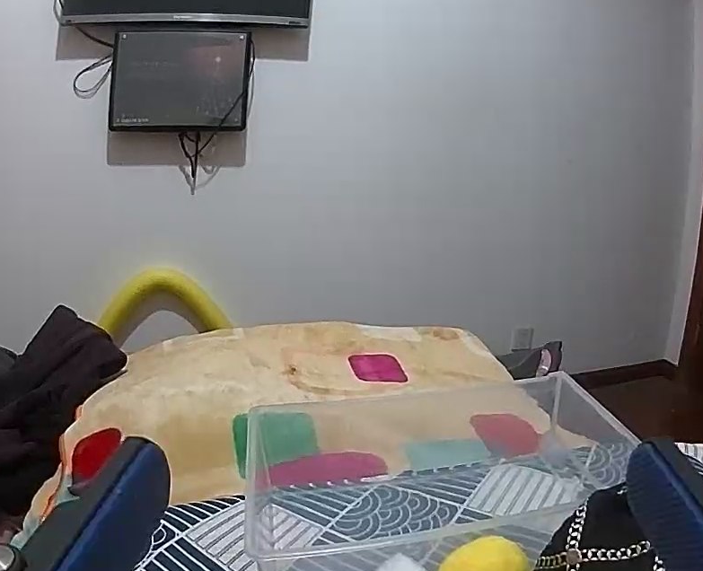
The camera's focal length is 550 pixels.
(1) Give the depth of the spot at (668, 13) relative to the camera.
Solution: Somewhere near 72.6 inches.
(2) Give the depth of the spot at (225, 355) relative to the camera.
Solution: Somewhere near 33.1 inches.
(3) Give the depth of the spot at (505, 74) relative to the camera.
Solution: Somewhere near 67.7 inches.
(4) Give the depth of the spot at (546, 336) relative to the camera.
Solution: Somewhere near 79.8 inches.
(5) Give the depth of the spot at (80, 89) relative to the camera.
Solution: Somewhere near 54.1 inches.
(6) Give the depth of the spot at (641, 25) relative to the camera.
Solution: Somewhere near 71.8 inches.
